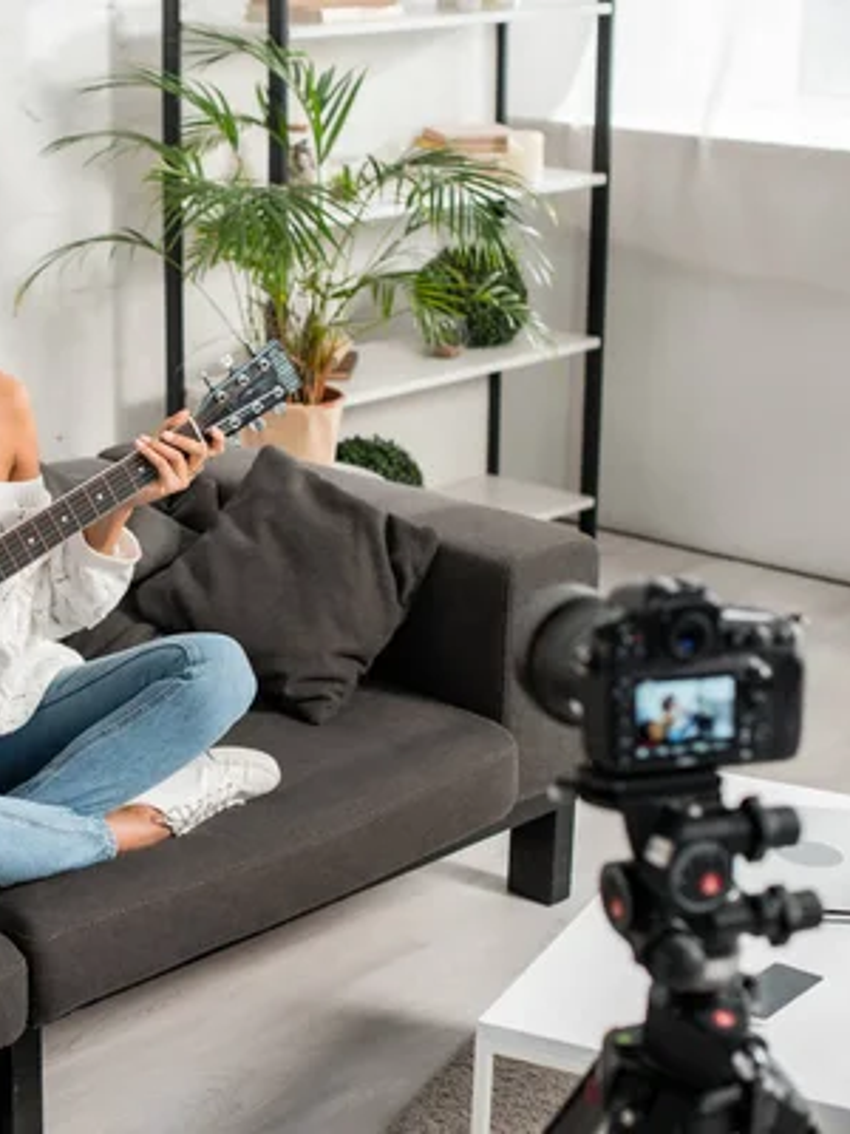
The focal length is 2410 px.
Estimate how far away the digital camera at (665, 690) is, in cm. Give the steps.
Edges: (527, 677), (804, 677)
Real size ≈ 18.1 cm
Size in the image = 804 − 527 = 277 px
Depth = focal length × real size ÷ size in the image = 2410 × 18.1 ÷ 277 = 157.5 cm
